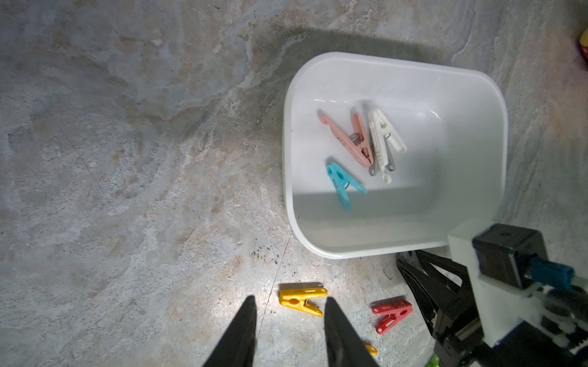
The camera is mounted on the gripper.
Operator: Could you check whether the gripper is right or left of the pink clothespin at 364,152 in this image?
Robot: Left
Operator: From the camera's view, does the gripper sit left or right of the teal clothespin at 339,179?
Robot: Left
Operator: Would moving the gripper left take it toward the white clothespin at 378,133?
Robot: No
